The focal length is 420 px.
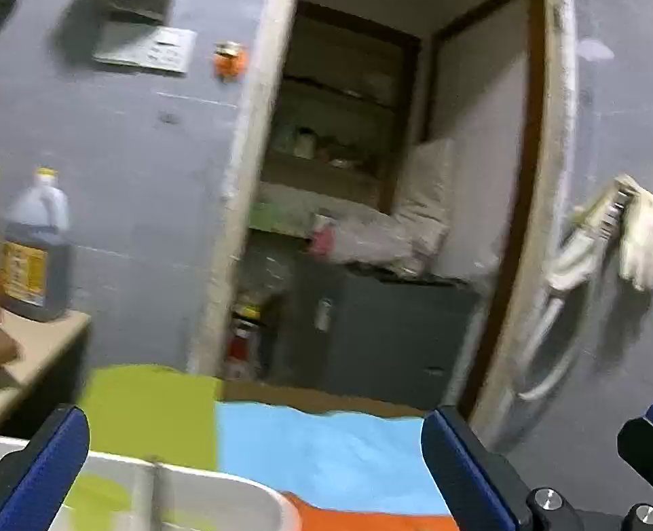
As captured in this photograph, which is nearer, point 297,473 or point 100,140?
point 297,473

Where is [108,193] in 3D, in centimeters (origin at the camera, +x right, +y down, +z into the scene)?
(-37.5, -13.3, 65.1)

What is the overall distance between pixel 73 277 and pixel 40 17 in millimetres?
528

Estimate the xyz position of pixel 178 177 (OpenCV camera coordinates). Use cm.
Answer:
(-25.3, -15.7, 68.4)

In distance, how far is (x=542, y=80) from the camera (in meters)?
0.929

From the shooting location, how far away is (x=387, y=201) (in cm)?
206.6

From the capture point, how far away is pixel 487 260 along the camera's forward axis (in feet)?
4.299

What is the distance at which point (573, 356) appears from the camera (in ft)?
2.796

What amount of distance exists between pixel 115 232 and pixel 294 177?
4.802 feet

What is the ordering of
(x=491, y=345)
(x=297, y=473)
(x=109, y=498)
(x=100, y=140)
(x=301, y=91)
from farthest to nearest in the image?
(x=301, y=91) → (x=491, y=345) → (x=100, y=140) → (x=297, y=473) → (x=109, y=498)

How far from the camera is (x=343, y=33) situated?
1974mm

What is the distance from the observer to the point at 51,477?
0.231 ft

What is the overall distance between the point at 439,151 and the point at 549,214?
0.847 metres

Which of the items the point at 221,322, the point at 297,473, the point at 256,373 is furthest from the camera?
the point at 256,373

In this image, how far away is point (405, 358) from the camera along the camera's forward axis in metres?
1.285

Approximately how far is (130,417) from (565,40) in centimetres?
124.2

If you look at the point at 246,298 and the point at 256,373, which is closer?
the point at 256,373

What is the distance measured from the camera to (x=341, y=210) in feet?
7.019

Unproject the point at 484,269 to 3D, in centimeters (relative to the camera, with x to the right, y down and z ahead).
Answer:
(52.0, 0.9, 130.1)

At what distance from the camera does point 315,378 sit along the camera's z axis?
126.2 centimetres

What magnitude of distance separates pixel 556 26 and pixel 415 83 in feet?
3.889

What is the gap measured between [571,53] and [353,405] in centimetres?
102.9

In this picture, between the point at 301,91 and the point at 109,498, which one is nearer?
the point at 109,498
